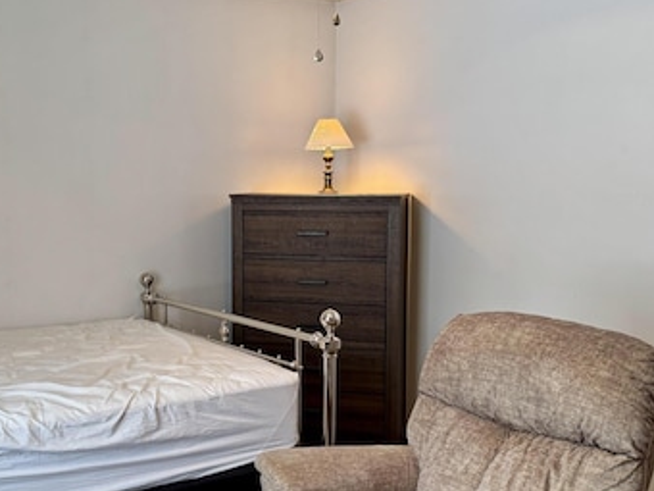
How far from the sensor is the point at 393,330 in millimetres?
4092

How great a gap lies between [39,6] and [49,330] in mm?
1585

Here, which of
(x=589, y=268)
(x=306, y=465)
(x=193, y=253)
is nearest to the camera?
(x=306, y=465)

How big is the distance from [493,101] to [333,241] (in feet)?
3.44

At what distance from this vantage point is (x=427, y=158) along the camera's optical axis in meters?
4.40

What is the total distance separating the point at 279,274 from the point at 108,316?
3.07ft

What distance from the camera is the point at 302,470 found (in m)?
2.38

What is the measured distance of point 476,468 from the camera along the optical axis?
2363 millimetres

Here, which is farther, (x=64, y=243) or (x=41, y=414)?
(x=64, y=243)

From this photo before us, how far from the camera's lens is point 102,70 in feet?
13.4

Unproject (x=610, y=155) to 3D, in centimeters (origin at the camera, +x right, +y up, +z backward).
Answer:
(121, 39, -357)

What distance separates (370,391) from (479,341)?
68.1 inches

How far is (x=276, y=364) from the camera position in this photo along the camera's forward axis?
10.8 ft

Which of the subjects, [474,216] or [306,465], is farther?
[474,216]

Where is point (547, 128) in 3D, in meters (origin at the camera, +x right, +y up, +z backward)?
(1.01, 0.54, -3.82)

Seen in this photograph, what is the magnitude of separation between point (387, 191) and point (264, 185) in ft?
2.36

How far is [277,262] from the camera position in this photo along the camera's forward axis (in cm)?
425

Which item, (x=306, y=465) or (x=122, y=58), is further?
(x=122, y=58)

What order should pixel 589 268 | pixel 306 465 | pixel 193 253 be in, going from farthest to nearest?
pixel 193 253, pixel 589 268, pixel 306 465

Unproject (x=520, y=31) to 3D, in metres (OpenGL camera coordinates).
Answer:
(0.91, 1.01, -3.92)

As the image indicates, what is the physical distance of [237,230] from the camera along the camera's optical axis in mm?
4323

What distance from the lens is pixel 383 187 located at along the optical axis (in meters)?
4.67

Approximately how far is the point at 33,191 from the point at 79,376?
4.49 ft
